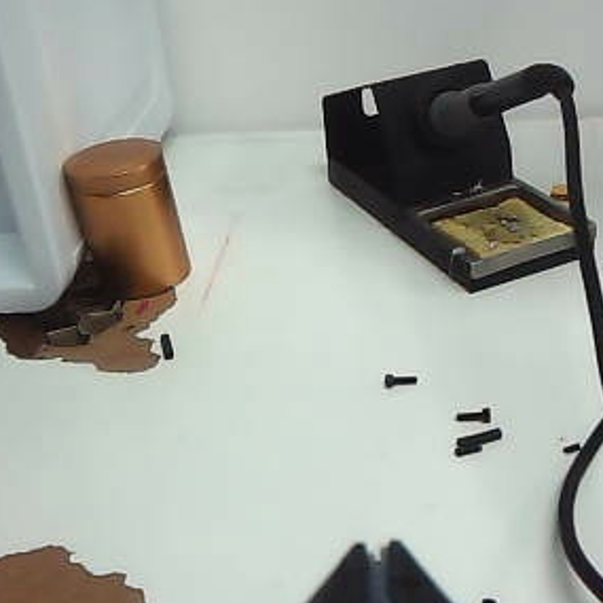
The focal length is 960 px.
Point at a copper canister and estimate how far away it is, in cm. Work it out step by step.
Pixel: (119, 178)
Opposite edges: (109, 143), (146, 295)
Size in the image = √((146 − 109)² + (295 − 143)²) = 156 px
Physical size ≈ 7.7 cm
Depth = focal length × physical size / size in the image = 960 × 7.7 / 156 = 47.4 cm
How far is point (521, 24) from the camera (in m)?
0.66
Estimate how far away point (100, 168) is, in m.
0.46
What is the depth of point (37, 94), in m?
0.44
